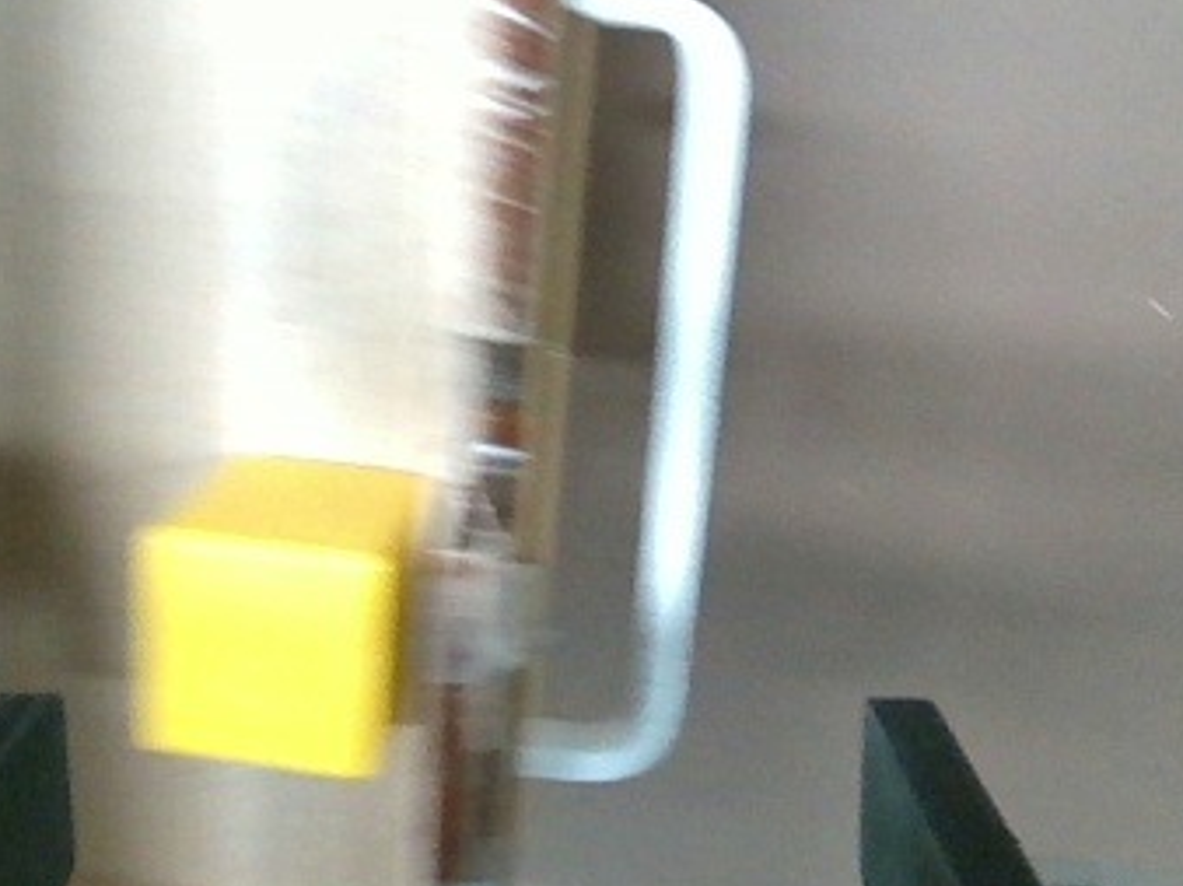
What gripper opening do I need for the block located at 271,618?
About 5.6 centimetres
Along the viewing direction, how far away is the block located at 271,618?
About 27.1 centimetres
Range to the drawer located at 152,85?
About 29.7 centimetres
